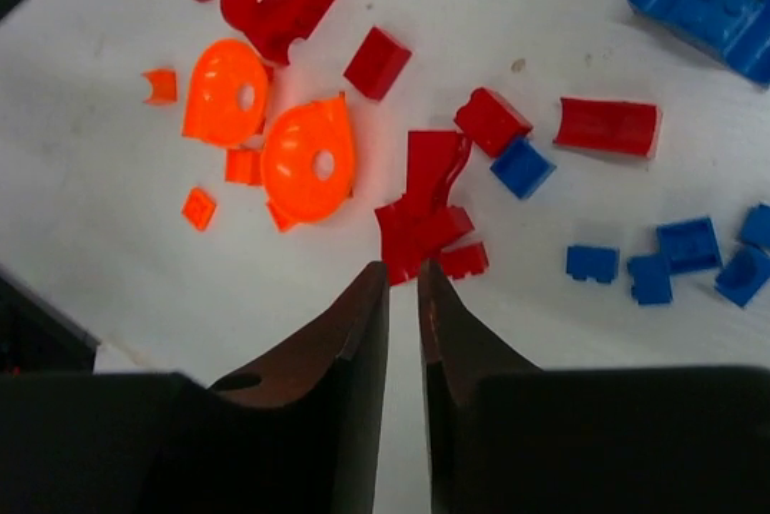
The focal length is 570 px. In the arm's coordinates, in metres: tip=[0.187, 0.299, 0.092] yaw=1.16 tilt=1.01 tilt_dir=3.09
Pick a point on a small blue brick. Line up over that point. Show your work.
Small blue brick: at (521, 166)
Going straight down, the gripper lands at: (500, 256)
Error right in the image ~ 0.012 m
Error up in the image ~ 0.032 m
Image right, in the arm's axes = (cos(yaw), sin(yaw)) = (cos(1.16), sin(1.16)) = (0.399, 0.917)
Image up, in the arm's axes = (-sin(yaw), cos(yaw)) = (-0.917, 0.399)
Move = error right * image right + error up * image up = 0.012 * (0.399, 0.917) + 0.032 * (-0.917, 0.399) = (-0.025, 0.024) m
New position = tip + move = (0.187, 0.299) + (-0.025, 0.024) = (0.162, 0.323) m
Length of the move = sqrt((-0.025)**2 + 0.024**2) = 0.035 m
Lined up to begin with (within 0.02 m)? 0.035 >= 0.02, so no
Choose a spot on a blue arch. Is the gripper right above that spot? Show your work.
Blue arch: at (753, 36)
Going straight down, the gripper lands at: (500, 256)
Error right in the image ~ 0.082 m
Error up in the image ~ 0.064 m
Image right, in the arm's axes = (cos(yaw), sin(yaw)) = (cos(1.16), sin(1.16)) = (0.399, 0.917)
Image up, in the arm's axes = (-sin(yaw), cos(yaw)) = (-0.917, 0.399)
Move = error right * image right + error up * image up = 0.082 * (0.399, 0.917) + 0.064 * (-0.917, 0.399) = (-0.026, 0.101) m
New position = tip + move = (0.187, 0.299) + (-0.026, 0.101) = (0.161, 0.400) m
Length of the move = sqrt((-0.026)**2 + 0.101**2) = 0.104 m
Lined up (within 0.02 m)? 0.104 >= 0.02, so no
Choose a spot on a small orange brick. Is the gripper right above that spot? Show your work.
Small orange brick: at (199, 208)
Going straight down, the gripper lands at: (500, 256)
Error right in the image ~ -0.155 m
Error up in the image ~ 0.021 m
Image right, in the arm's axes = (cos(yaw), sin(yaw)) = (cos(1.16), sin(1.16)) = (0.399, 0.917)
Image up, in the arm's axes = (-sin(yaw), cos(yaw)) = (-0.917, 0.399)
Move = error right * image right + error up * image up = -0.155 * (0.399, 0.917) + 0.021 * (-0.917, 0.399) = (-0.081, -0.134) m
New position = tip + move = (0.187, 0.299) + (-0.081, -0.134) = (0.106, 0.165) m
Length of the move = sqrt((-0.081)**2 + (-0.134)**2) = 0.157 m
Lined up (within 0.02 m)? 0.157 >= 0.02, so no
